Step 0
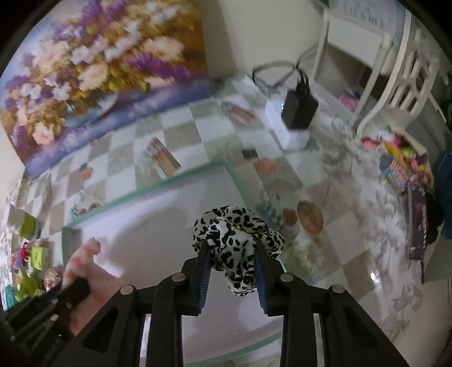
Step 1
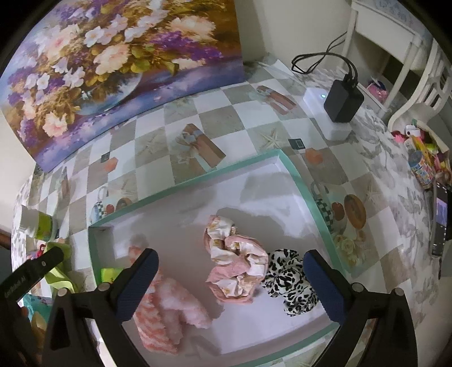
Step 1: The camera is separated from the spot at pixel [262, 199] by 21.7 cm.
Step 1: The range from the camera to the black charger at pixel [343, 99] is 18.0 cm.
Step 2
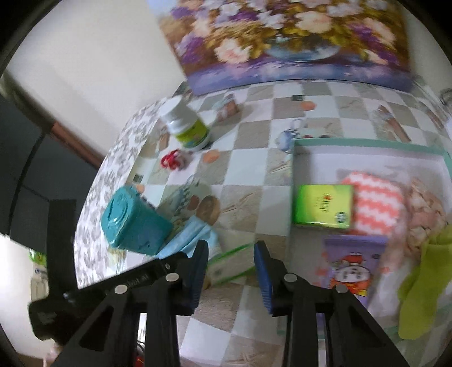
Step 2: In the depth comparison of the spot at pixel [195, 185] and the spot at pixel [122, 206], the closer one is the spot at pixel [122, 206].
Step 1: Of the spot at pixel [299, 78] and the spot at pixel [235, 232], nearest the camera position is the spot at pixel [235, 232].
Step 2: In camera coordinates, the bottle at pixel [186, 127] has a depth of 26.8 cm.
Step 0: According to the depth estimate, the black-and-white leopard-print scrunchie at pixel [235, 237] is 10.9 cm from the camera.
